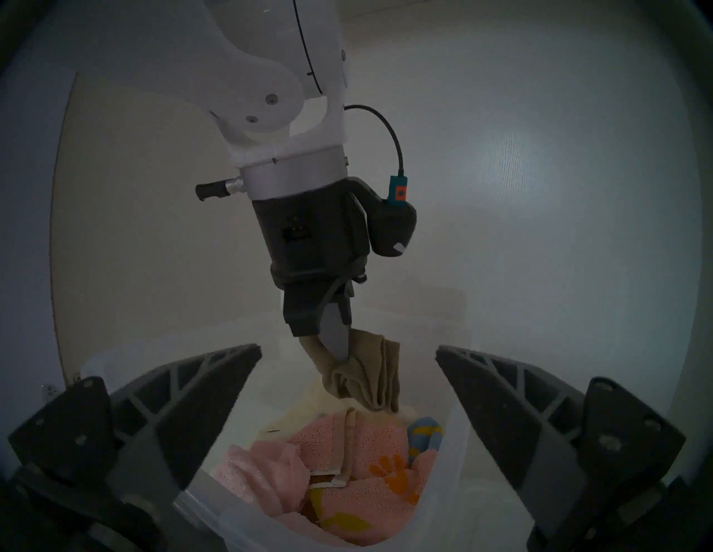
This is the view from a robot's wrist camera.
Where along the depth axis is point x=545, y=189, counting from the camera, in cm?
46.5 centimeters.
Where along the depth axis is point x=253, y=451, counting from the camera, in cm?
30.5 centimeters.
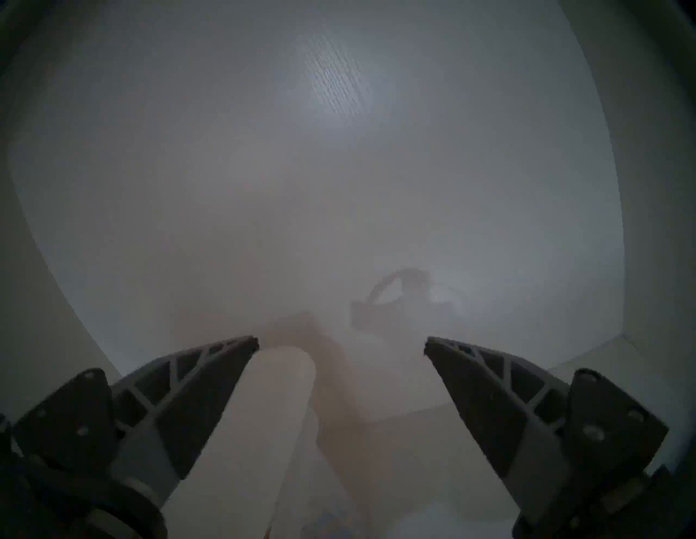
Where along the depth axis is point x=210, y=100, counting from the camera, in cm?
29.6 centimeters.
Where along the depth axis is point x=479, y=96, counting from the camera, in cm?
27.2 centimeters.
